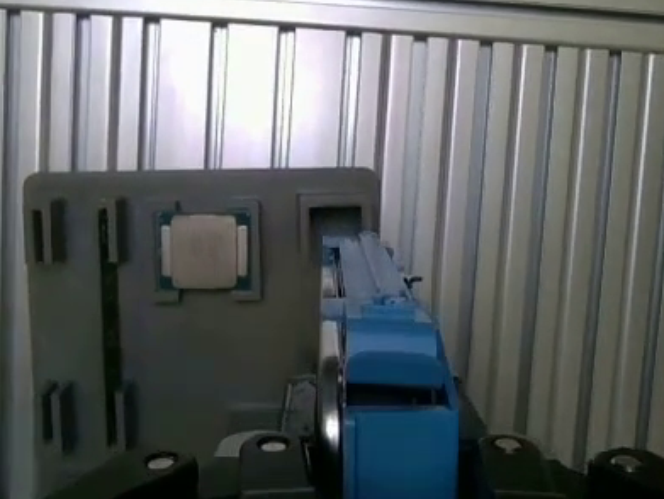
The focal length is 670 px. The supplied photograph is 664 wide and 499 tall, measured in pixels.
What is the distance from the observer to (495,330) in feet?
1.380

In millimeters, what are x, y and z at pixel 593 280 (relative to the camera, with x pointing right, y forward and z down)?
(163, 421, 19)

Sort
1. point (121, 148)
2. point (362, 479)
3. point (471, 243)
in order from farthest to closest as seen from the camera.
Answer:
point (471, 243) > point (121, 148) > point (362, 479)

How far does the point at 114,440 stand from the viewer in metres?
0.396

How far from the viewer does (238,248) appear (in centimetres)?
38.0

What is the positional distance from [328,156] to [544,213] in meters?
0.136

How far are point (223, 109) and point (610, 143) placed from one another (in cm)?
23.6

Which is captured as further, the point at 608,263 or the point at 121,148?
the point at 608,263

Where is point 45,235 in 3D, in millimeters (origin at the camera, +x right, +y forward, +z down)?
(-156, 362, -8)

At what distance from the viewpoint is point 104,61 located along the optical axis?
37.8cm

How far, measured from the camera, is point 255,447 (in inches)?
4.60

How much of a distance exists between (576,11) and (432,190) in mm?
141

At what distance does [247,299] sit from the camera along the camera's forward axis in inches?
15.31

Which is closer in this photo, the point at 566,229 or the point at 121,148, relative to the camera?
the point at 121,148

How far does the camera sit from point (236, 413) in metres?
0.406

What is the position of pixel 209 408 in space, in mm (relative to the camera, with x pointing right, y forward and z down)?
(-73, 406, 94)

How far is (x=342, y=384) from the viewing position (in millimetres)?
135

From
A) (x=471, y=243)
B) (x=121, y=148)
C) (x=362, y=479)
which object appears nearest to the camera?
(x=362, y=479)

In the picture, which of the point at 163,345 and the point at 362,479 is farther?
the point at 163,345

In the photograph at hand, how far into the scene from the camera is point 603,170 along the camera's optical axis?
0.412m

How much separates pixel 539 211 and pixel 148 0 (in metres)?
0.264

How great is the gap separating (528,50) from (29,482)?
39.9cm

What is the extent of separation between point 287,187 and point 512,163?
0.137 metres
